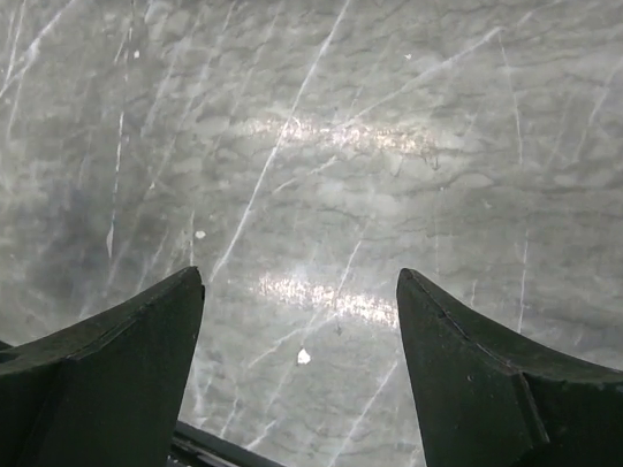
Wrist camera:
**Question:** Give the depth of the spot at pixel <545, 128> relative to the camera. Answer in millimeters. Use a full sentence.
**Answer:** Along the camera's viewing axis, the spot at pixel <545, 128> is 213 millimeters out.

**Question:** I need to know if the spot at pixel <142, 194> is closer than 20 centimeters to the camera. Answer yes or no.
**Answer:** No.

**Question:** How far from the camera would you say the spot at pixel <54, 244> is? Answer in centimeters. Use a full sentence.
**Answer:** The range from the camera to the spot at pixel <54, 244> is 37.5 centimeters.

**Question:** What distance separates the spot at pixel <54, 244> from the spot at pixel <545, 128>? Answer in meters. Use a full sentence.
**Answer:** The distance separating the spot at pixel <54, 244> and the spot at pixel <545, 128> is roughly 0.369 meters.

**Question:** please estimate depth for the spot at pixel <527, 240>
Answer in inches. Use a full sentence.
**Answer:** In camera coordinates, the spot at pixel <527, 240> has a depth of 8.6 inches.

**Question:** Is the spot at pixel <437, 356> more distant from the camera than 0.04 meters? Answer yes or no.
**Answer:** Yes.

